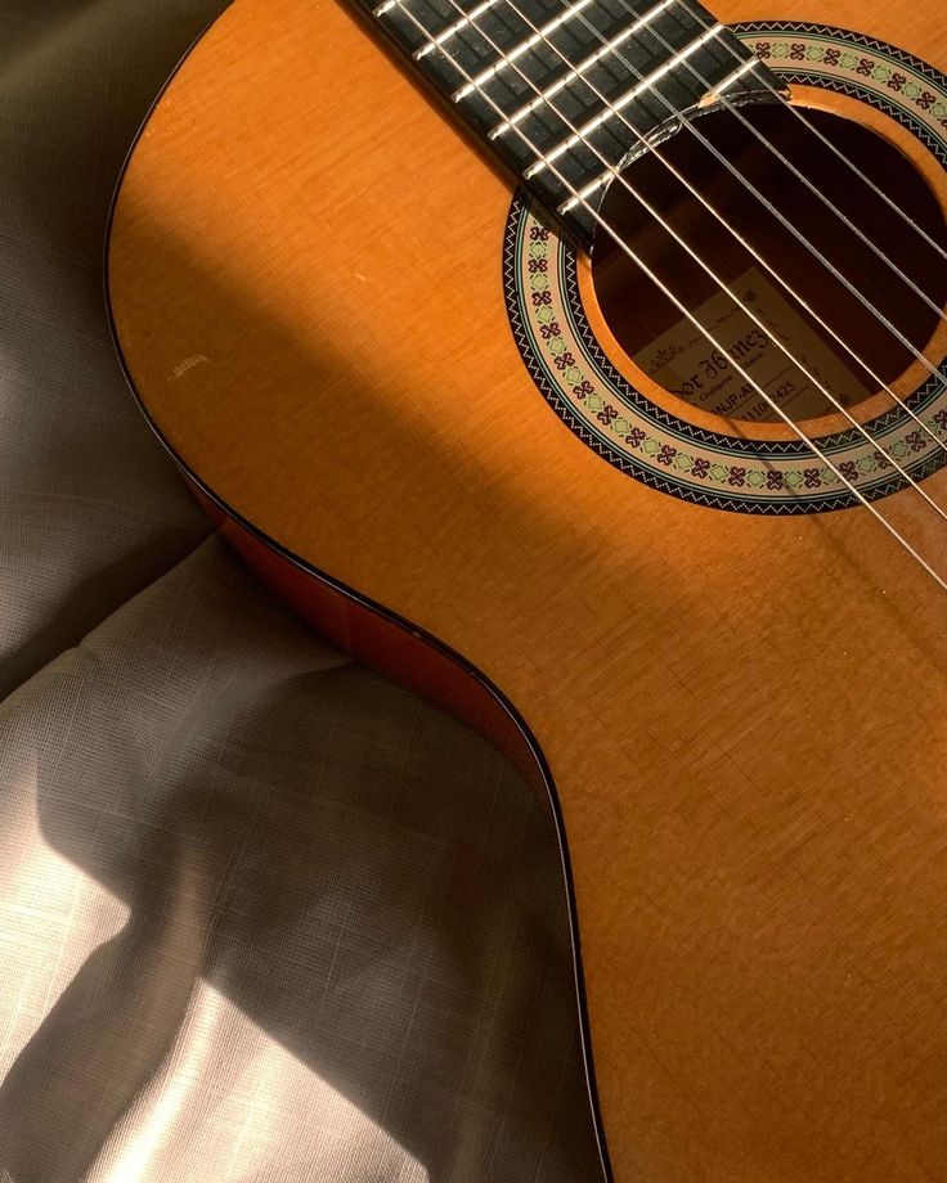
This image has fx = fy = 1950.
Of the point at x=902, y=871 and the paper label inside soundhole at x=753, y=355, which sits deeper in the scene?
The paper label inside soundhole at x=753, y=355.
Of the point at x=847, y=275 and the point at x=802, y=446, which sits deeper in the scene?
The point at x=847, y=275.
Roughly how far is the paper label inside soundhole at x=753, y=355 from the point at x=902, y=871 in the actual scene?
15.8 centimeters.
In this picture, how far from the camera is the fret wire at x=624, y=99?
49.4 centimeters.
